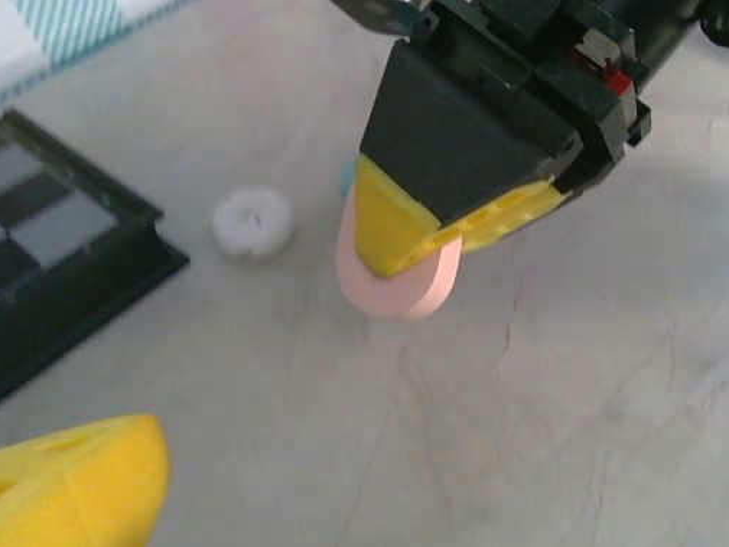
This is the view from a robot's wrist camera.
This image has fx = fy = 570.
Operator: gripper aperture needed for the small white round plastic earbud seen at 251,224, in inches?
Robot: 1.9 inches
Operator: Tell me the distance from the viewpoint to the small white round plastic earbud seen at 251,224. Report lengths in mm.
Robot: 329 millimeters
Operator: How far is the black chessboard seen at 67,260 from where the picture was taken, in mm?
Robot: 287 millimeters
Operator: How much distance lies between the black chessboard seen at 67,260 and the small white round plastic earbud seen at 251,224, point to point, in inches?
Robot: 3.7 inches
